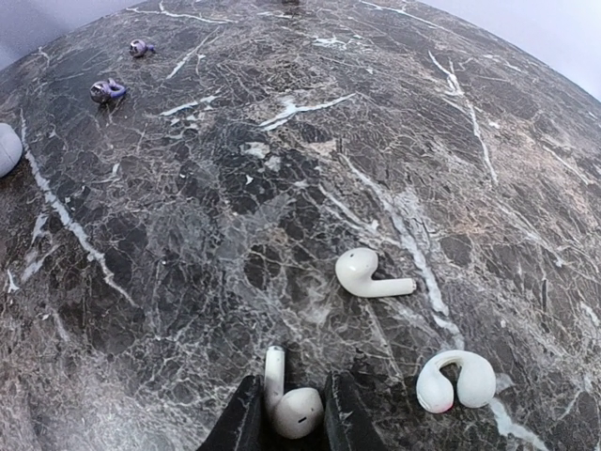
In the real scene, the spot at [423, 301] and the spot at [250, 221] are separated by 8 cm, point to point.
The range from the camera to the spot at [250, 221] is 14 cm.
In the real scene, the spot at [367, 117] and the spot at [204, 23] are separated by 25 cm, point to point.
